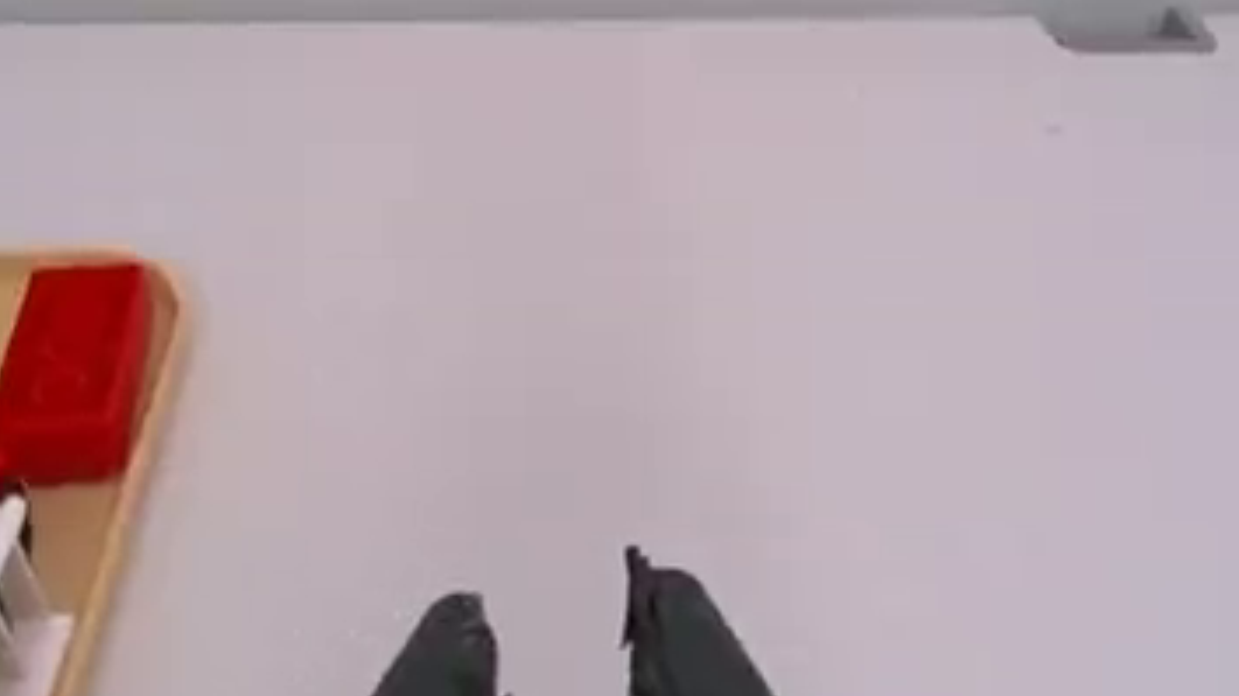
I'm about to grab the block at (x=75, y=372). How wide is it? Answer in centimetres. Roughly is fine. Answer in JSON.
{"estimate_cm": 4}
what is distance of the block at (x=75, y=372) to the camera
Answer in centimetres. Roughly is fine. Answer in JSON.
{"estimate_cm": 35}
